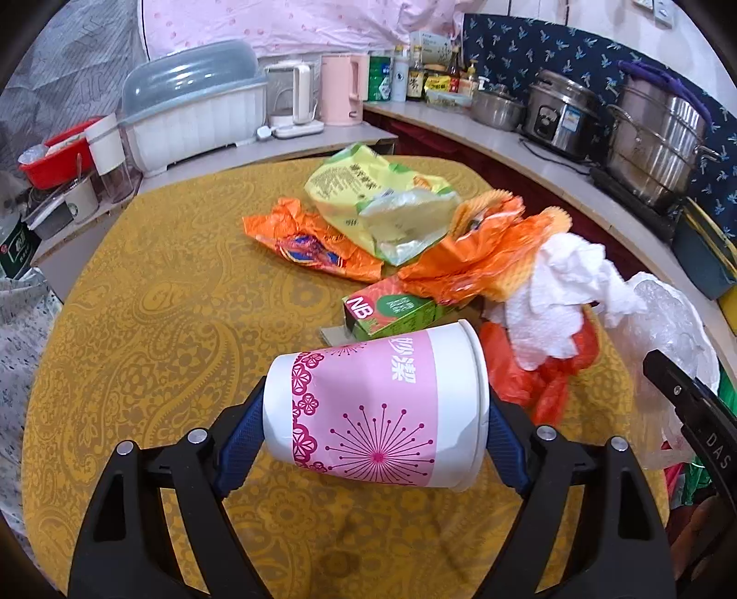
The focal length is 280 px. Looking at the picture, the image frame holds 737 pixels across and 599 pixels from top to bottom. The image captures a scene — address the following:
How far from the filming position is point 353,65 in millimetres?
612

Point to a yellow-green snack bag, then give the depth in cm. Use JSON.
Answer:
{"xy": [369, 203], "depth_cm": 21.6}

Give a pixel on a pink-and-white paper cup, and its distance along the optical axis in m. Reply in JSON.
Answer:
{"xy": [369, 415], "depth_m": 0.096}

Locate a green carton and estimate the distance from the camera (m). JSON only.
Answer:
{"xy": [392, 309], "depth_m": 0.206}

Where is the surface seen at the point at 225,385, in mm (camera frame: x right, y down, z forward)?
(-108, 65, 186)

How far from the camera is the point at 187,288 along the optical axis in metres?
0.248

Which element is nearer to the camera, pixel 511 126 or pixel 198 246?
pixel 198 246

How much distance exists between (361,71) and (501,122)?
465mm

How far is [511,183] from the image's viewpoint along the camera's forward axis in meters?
0.576

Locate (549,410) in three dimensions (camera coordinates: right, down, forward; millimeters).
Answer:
(111, 69, 139)

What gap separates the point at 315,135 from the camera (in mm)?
676

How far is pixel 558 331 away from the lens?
15.9 centimetres

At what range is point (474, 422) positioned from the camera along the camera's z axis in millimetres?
90

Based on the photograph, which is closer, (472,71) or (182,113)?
(182,113)

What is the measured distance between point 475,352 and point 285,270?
8.40 inches

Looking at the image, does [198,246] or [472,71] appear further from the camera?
[472,71]

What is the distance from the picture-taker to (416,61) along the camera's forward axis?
31.43 inches

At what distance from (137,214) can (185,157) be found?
0.959 ft

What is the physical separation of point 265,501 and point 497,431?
0.145 m

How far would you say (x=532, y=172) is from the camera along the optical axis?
0.470 metres

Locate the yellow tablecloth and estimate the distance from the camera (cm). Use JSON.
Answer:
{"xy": [161, 323], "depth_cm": 21.7}

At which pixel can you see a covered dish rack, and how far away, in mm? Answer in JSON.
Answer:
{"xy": [194, 115], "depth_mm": 467}
